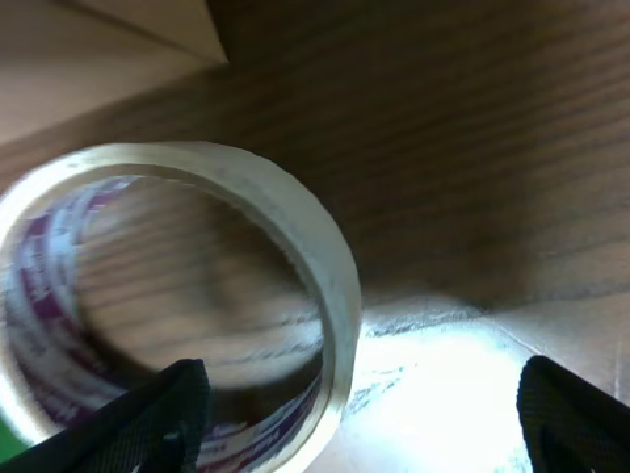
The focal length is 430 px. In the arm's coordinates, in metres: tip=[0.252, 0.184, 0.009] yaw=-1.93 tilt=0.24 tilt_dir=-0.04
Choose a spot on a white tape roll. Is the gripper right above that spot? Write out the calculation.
White tape roll: at (213, 166)
Where the gripper would land: (368, 343)
Gap right in the image ~ -0.031 m
Gap up in the image ~ 0.049 m
Image right, in the arm's axes = (cos(yaw), sin(yaw)) = (cos(-1.93), sin(-1.93)) = (-0.352, -0.936)
Image up, in the arm's axes = (-sin(yaw), cos(yaw)) = (0.936, -0.352)
Move = gap right * image right + gap up * image up = -0.031 * (-0.352, -0.936) + 0.049 * (0.936, -0.352) = (0.057, 0.012) m
Target = tip + move = (0.252, 0.184) + (0.057, 0.012) = (0.309, 0.196) m
Distance to move = sqrt(0.057**2 + 0.012**2) = 0.058 m
Lined up (within 0.02 m)? 0.058 >= 0.02, so no
